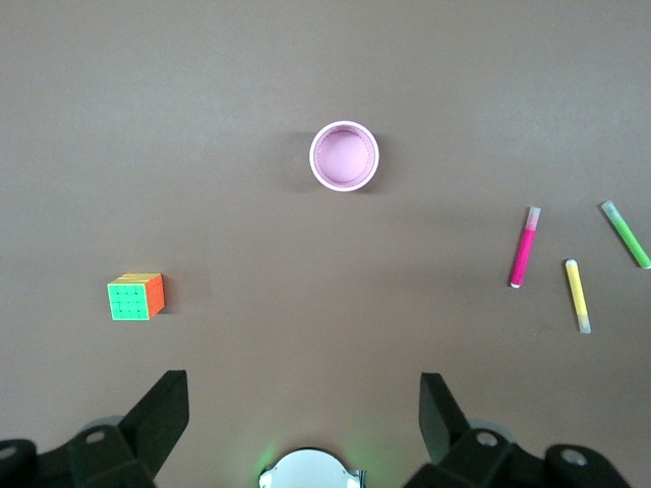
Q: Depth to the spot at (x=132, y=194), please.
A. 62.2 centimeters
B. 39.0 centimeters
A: A
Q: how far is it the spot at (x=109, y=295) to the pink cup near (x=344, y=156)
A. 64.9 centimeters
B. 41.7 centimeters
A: B
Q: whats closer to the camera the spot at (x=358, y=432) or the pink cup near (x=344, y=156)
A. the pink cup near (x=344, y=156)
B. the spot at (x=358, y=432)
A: A
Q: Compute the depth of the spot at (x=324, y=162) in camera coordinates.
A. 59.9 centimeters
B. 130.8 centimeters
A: A
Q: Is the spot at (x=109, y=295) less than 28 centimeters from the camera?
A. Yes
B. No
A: B
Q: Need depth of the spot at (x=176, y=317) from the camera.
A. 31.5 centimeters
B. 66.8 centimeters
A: B
